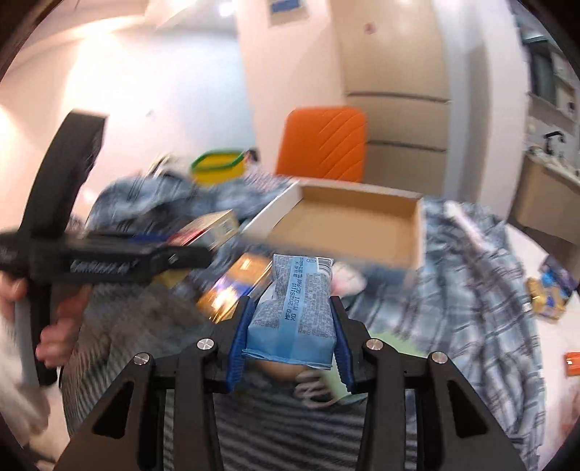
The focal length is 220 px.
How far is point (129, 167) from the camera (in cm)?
195.2
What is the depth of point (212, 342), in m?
0.075
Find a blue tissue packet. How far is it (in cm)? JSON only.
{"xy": [293, 315], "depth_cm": 9.6}
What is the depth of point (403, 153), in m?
0.905
